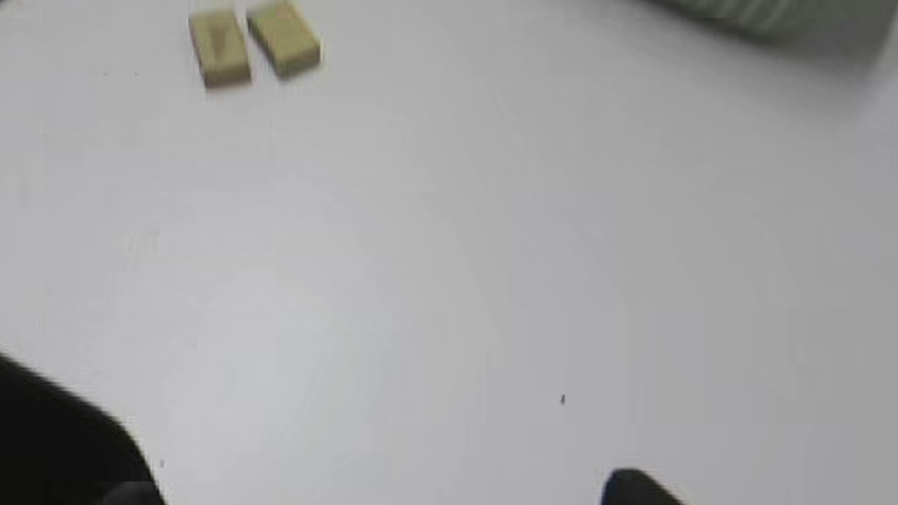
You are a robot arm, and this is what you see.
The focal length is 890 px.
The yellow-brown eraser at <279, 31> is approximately 2.3 cm in width.
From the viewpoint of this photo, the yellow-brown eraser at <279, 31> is 40.5 cm away.
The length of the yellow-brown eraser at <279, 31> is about 3.5 cm.
